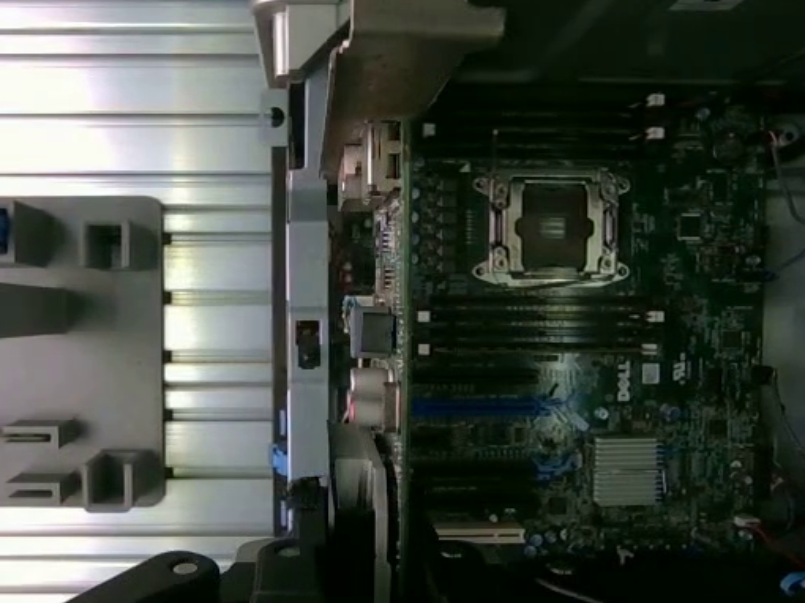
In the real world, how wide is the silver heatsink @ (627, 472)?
1.7 inches
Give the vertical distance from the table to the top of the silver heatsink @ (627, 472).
0.8 inches
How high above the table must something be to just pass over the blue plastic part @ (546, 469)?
0.7 inches
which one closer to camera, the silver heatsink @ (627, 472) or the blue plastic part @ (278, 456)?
The blue plastic part
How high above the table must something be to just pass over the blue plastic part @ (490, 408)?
0.7 inches
